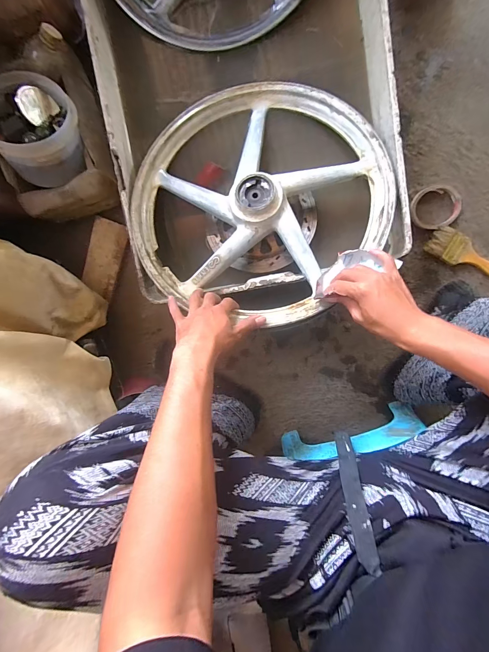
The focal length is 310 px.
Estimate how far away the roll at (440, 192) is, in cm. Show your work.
Edge pixels: (410, 207), (462, 207)
Actual size ≈ 10.2 cm
Apparent size = 462 - 410 = 52 px
Depth = focal length · actual size / apparent size = 310 · 10.2 / 52 = 60.8 cm
